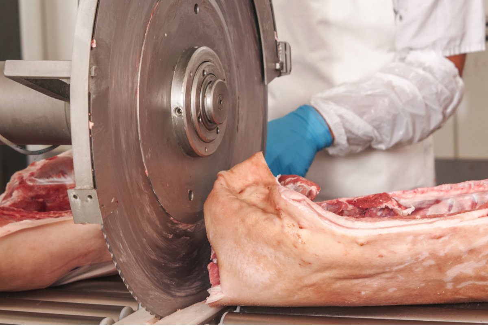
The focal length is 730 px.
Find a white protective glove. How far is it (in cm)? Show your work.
Location: (392, 104)
Edge pixels: (330, 127), (460, 78)
Size in pixels = sqrt((460 - 330)**2 + (127 - 78)**2) = 139 px
Physical size ~ 31.5 cm
Distance from the camera = focal length * physical size / size in pixels = 730 * 31.5 / 139 = 165.4 cm
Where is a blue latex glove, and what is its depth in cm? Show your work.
Location: (296, 141)
Edge pixels: (271, 171), (319, 113)
Size in pixels = sqrt((319 - 271)**2 + (171 - 113)**2) = 75 px
Physical size ~ 15.9 cm
Distance from the camera = focal length * physical size / size in pixels = 730 * 15.9 / 75 = 154.8 cm
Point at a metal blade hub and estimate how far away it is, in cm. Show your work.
Location: (199, 101)
Edge pixels: (199, 47), (199, 156)
Size in pixels = 156 - 47 = 109 px
Physical size ~ 15.6 cm
Distance from the camera = focal length * physical size / size in pixels = 730 * 15.6 / 109 = 104.5 cm
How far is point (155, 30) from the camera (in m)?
1.00
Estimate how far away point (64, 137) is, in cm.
102.7
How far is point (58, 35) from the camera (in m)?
2.02
